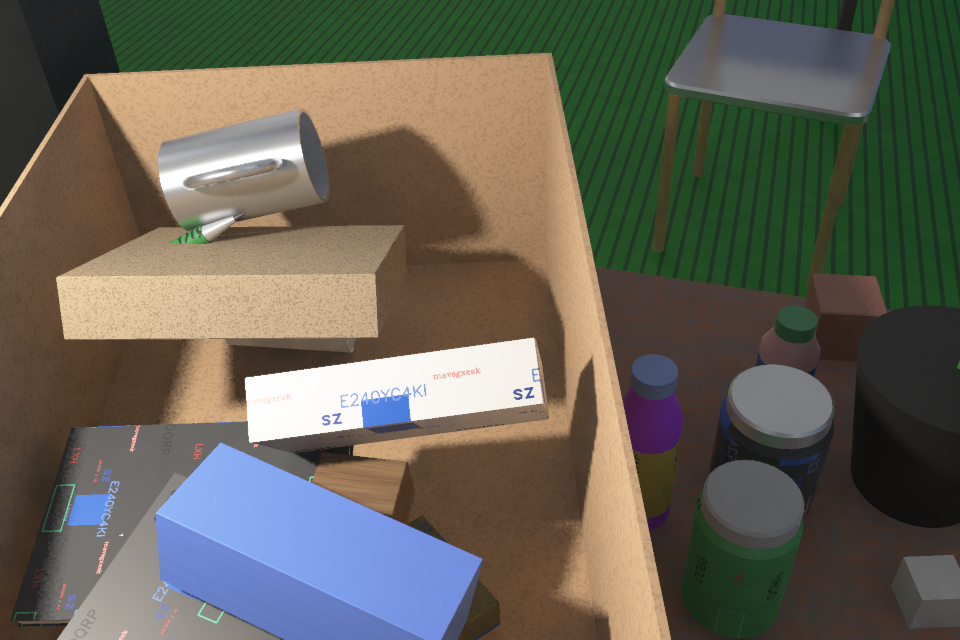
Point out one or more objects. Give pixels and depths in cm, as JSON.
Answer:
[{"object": "cube", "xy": [843, 312], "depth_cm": 79.5}, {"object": "mug", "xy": [261, 169], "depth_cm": 67.6}]

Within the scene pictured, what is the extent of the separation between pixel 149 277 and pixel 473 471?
0.285 meters

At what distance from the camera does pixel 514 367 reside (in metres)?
0.553

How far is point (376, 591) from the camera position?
489 millimetres

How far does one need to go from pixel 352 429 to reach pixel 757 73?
181.4cm

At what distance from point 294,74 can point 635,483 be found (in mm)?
518

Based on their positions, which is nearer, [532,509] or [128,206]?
[532,509]

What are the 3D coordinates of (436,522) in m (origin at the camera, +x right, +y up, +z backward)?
(-0.032, -0.151, -0.708)

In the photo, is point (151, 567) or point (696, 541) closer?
point (151, 567)

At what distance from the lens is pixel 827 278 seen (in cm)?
83.0

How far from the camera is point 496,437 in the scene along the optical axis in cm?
77.1

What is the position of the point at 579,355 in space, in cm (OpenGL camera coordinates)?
(6.9, -2.5, -66.0)

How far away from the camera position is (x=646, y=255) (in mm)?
2384

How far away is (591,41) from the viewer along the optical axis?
3.345 metres

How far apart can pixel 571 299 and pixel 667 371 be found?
0.106 m

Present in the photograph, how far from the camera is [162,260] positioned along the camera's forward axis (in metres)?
0.672

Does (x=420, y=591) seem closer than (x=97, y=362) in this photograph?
Yes

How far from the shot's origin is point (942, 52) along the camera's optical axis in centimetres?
318.5
